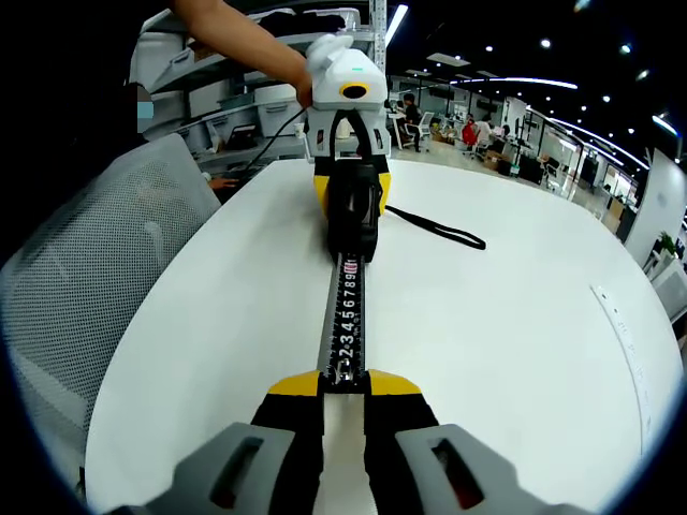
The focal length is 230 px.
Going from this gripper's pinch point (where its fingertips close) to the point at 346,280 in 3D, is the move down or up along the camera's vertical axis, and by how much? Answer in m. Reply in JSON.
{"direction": "up", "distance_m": 0.050}

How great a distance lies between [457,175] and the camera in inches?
18.72

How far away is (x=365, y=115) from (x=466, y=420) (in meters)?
0.296

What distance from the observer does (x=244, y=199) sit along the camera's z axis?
0.343 meters

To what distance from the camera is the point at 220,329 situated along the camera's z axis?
0.156 metres

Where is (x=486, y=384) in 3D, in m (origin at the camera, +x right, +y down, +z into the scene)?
(0.099, 0.085, 0.123)

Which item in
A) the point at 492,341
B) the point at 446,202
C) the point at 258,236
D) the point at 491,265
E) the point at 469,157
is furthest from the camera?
the point at 469,157

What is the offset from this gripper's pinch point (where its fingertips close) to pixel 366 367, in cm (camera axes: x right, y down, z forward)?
(0.9, 0.6, 1.5)

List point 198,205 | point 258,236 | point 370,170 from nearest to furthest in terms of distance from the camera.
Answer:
1. point 370,170
2. point 258,236
3. point 198,205

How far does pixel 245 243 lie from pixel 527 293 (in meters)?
0.324

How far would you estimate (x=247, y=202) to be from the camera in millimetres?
333

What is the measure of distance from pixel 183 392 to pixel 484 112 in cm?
666.8

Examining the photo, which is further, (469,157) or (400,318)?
(469,157)

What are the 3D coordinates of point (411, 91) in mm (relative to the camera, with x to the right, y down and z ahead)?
(1563, -4211, 4175)

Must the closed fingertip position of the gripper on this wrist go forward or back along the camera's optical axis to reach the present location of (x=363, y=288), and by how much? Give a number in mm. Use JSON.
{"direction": "forward", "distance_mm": 46}

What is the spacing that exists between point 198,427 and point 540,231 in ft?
1.701

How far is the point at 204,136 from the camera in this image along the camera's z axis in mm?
1069

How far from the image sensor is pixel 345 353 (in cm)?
12.4

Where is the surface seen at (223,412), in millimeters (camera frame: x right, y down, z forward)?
(-79, 95, 107)

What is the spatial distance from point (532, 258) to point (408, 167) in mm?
349

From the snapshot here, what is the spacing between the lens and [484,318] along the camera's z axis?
0.552 feet

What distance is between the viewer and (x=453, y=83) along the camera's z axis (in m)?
3.806

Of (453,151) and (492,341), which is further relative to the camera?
(453,151)

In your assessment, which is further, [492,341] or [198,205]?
[198,205]

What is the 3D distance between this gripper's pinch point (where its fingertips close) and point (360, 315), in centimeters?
3.7

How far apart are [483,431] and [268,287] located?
0.206m

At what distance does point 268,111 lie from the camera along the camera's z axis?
3.336 feet
